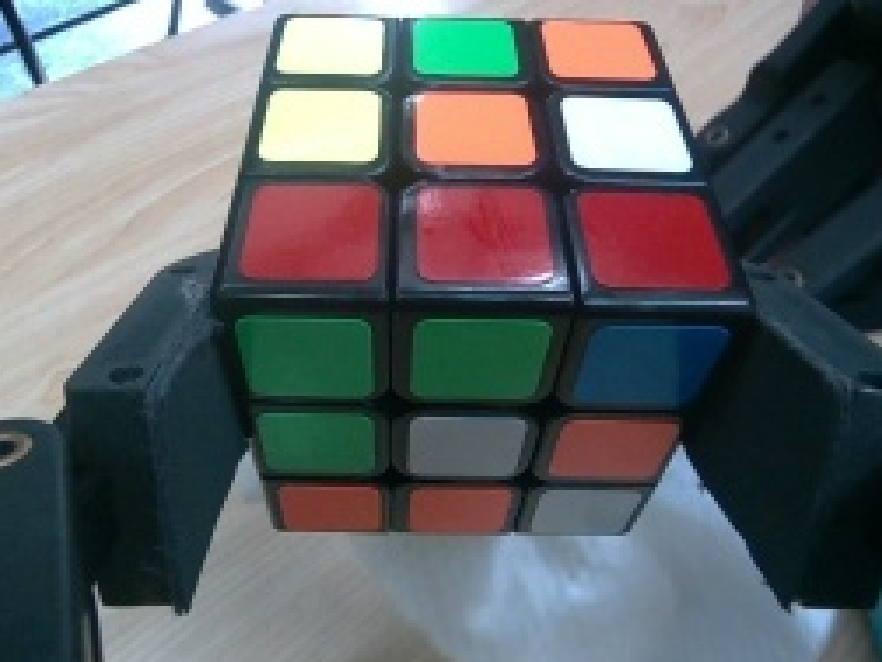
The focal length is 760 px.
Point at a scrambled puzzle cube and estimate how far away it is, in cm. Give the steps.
Location: (481, 288)
Endpoints: (218, 273), (740, 273)
Apparent size = 740 - 218 = 522 px
Physical size ~ 5.1 cm
Depth = focal length * physical size / apparent size = 760 * 5.1 / 522 = 7.4 cm
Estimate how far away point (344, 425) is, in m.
0.087
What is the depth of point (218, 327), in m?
0.076
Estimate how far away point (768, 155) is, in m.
0.151
